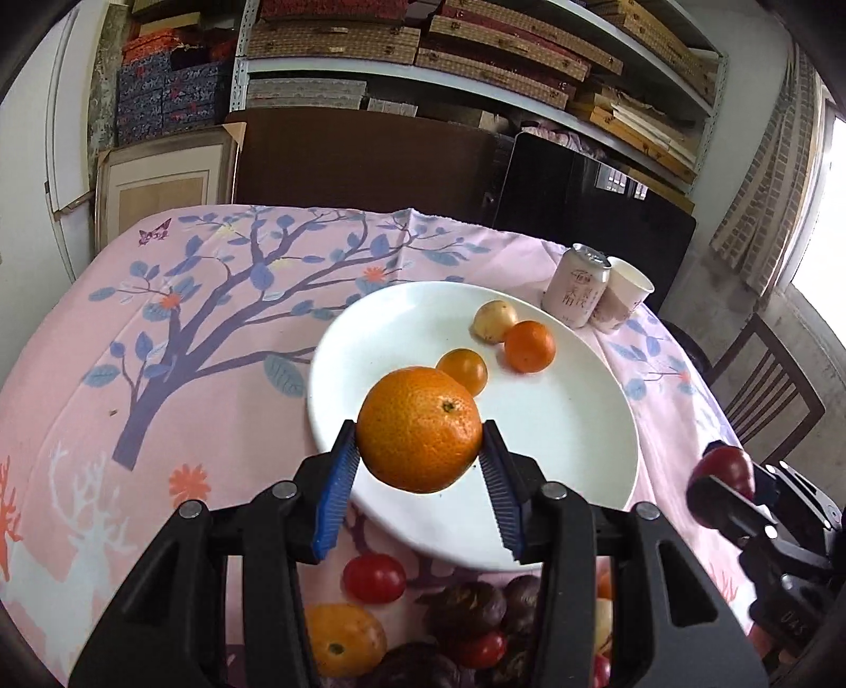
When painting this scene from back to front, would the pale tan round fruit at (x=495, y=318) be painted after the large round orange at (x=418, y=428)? no
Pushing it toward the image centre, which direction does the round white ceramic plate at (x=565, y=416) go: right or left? left
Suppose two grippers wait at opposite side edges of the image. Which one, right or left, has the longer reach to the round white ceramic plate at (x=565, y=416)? left
